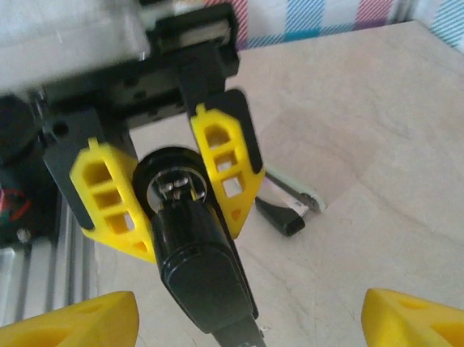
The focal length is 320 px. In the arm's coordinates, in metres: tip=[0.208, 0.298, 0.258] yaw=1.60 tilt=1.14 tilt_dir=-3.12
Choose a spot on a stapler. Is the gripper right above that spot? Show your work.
Stapler: pixel (203, 276)
Where the gripper would land: below the picture
Offset right in the picture ≈ -0.016 m
Offset up in the picture ≈ 0.015 m
Picture right, in the arm's axes = (cos(yaw), sin(yaw)) = (cos(1.60), sin(1.60)) = (-0.029, 1.000)
Picture up, in the arm's axes = (-sin(yaw), cos(yaw)) = (-1.000, -0.029)
Move = offset right × picture right + offset up × picture up = -0.016 × (-0.029, 1.000) + 0.015 × (-1.000, -0.029) = (-0.015, -0.016) m
New position = tip + move = (0.208, 0.298) + (-0.015, -0.016) = (0.193, 0.282) m
Length of the move = √((-0.015)² + (-0.016)²) = 0.022 m
Lined up (within 0.02 m)? 0.022 ≥ 0.02, so no
